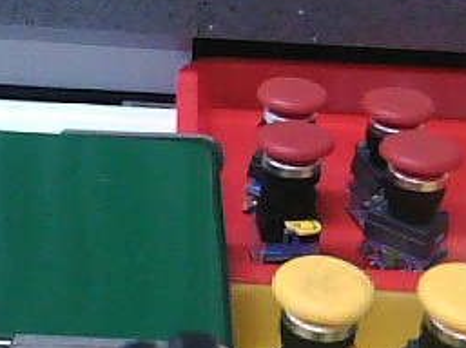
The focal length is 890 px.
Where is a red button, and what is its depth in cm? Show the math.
Location: (300, 144)
Opposite edges: (258, 143), (332, 143)
Apparent size = 332 - 258 = 74 px
Real size ≈ 3.6 cm
Distance = focal length * real size / apparent size = 890 * 3.6 / 74 = 43.3 cm
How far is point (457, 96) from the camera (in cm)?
60.9
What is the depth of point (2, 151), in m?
0.423
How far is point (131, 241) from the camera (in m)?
0.365
